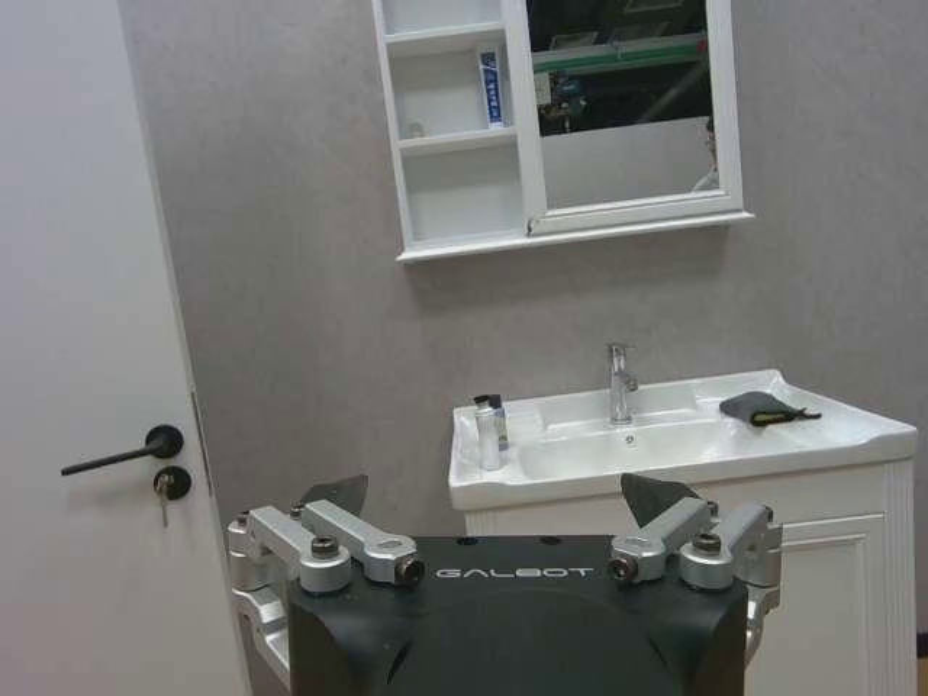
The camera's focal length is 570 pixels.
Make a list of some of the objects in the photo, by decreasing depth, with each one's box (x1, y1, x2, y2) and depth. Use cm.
silver faucet: [606, 342, 638, 425], 130.9 cm
blue white toothpaste tube: [477, 44, 505, 129], 125.0 cm
dark gray cloth: [719, 392, 821, 426], 121.2 cm
white bottle: [476, 402, 503, 471], 110.0 cm
white door: [747, 513, 900, 696], 98.3 cm
white sink cabinet: [450, 371, 916, 696], 94.2 cm
white door: [0, 0, 248, 696], 85.1 cm

